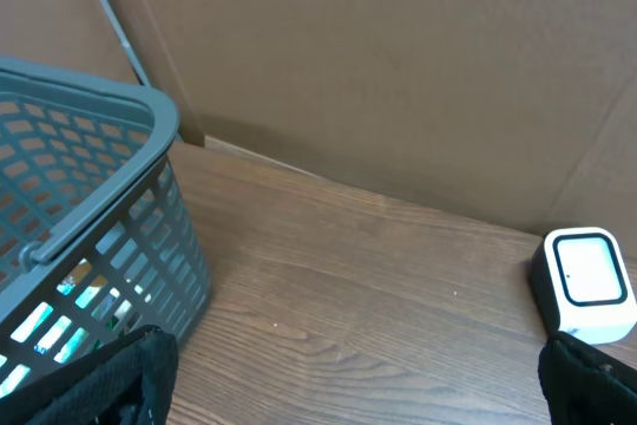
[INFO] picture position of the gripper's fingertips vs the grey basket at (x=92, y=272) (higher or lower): lower
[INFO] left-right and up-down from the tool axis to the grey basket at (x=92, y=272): left: 198 mm; down: 94 mm
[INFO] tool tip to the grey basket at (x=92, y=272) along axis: 167 mm
